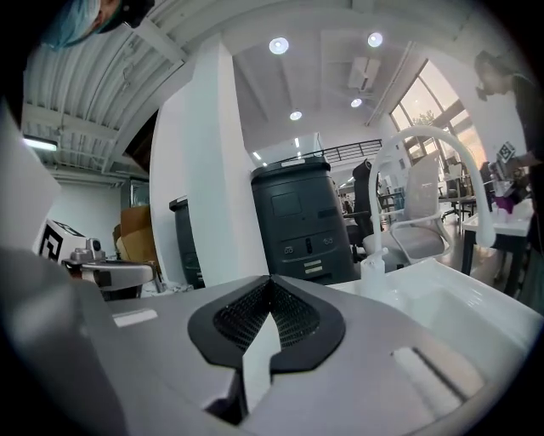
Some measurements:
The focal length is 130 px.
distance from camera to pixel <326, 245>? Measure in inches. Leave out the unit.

26.6

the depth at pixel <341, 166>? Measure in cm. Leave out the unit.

473.7

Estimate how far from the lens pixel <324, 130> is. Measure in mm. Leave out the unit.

4792

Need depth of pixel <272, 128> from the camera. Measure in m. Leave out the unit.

4.959

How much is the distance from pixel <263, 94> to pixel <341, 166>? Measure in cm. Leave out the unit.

406.9

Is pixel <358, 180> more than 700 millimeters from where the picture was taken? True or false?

true

